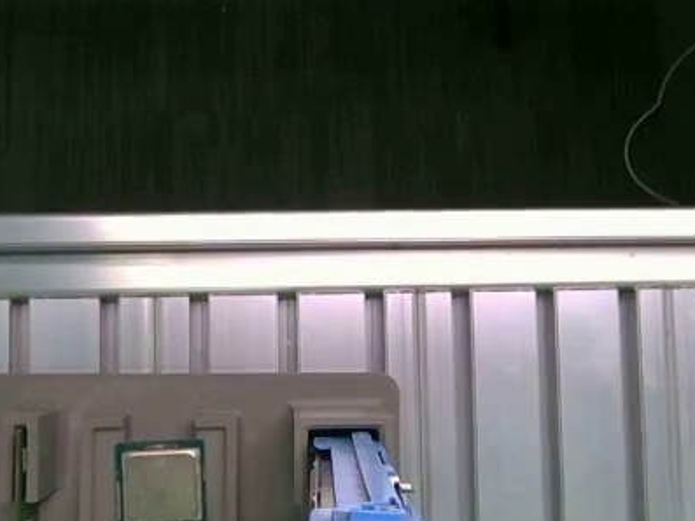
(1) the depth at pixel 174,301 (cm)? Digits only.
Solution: 30.8
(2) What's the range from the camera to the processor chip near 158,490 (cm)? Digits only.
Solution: 27.9
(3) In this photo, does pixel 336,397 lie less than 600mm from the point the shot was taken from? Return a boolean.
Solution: True
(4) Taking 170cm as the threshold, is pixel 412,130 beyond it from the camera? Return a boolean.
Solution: False
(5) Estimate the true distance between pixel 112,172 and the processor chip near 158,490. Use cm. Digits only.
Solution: 92.9
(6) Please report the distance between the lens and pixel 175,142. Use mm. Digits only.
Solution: 1138
